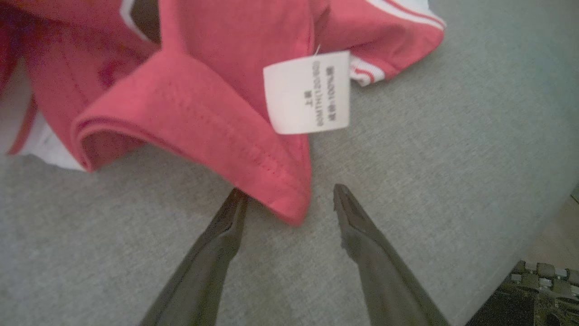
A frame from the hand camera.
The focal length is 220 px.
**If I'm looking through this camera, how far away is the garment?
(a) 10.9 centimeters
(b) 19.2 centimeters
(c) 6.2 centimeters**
c

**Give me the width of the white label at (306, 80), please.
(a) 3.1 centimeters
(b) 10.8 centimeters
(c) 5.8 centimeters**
a

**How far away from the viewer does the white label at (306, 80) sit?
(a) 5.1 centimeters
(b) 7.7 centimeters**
b

